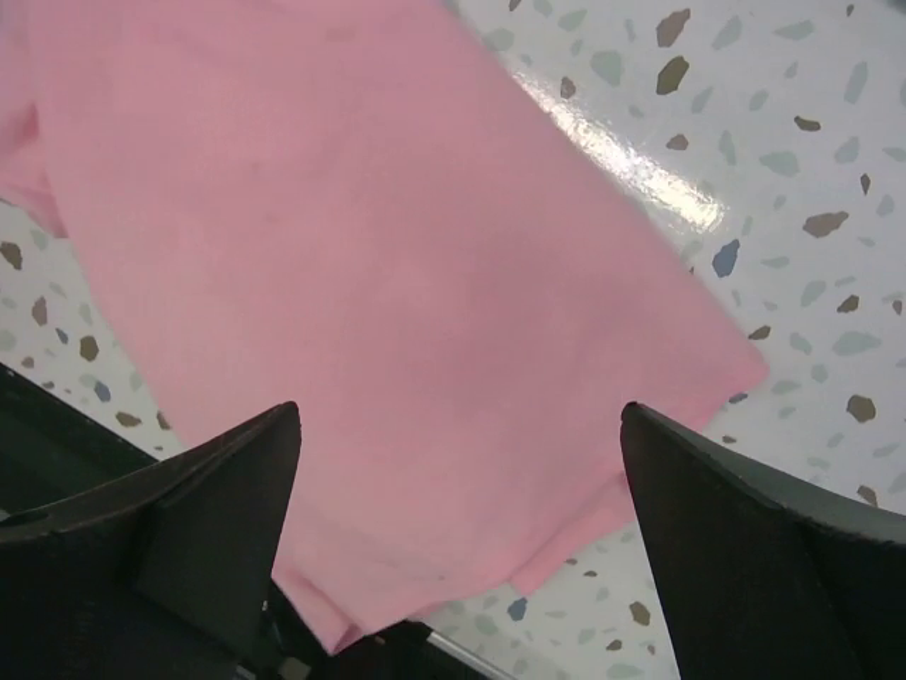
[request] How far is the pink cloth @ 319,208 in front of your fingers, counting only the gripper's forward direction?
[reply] About 191 millimeters along the axis.
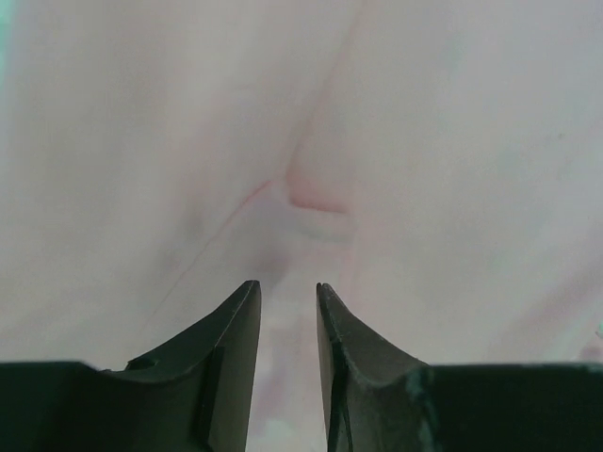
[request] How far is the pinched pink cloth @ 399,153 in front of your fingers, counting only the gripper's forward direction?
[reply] About 66 millimeters along the axis.
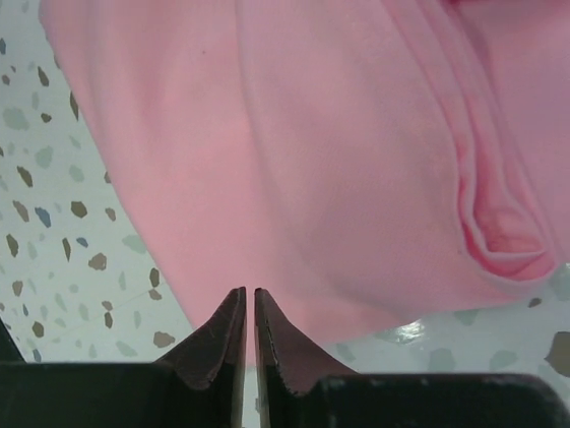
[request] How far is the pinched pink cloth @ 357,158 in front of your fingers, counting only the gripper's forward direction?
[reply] About 40 millimeters along the axis.
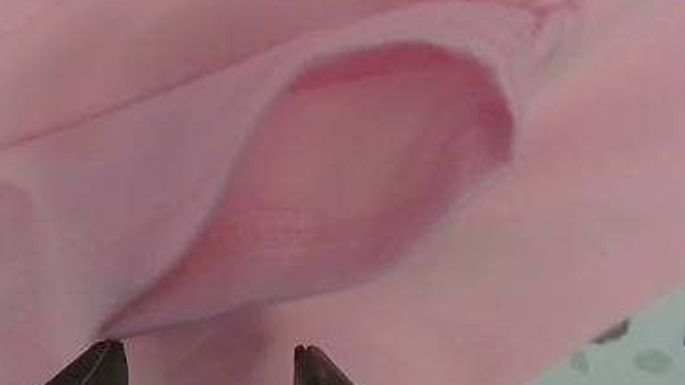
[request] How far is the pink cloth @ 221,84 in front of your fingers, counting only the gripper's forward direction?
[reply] About 51 millimeters along the axis.
